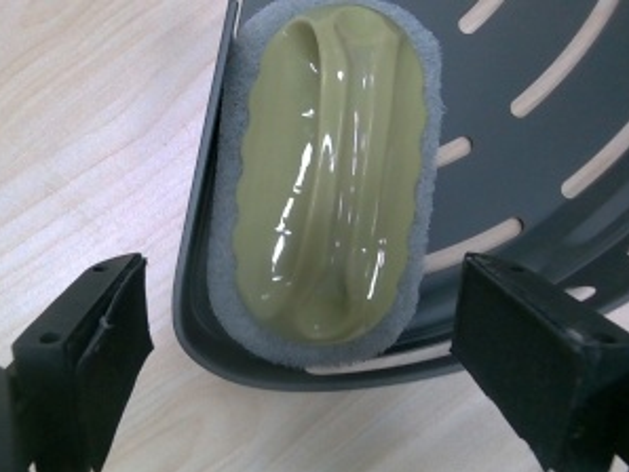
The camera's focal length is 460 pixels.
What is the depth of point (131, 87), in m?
0.185
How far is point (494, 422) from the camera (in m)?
0.199
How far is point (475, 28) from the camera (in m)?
0.187
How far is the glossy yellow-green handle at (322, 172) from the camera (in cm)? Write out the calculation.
Actual size ≈ 5.6 cm
Endpoints: (242, 162), (414, 184)
Apparent size = √((414 - 242)² + (184 - 162)²) = 173 px
Distance from the camera = focal length · actual size / apparent size = 460 · 5.6 / 173 = 14.9 cm
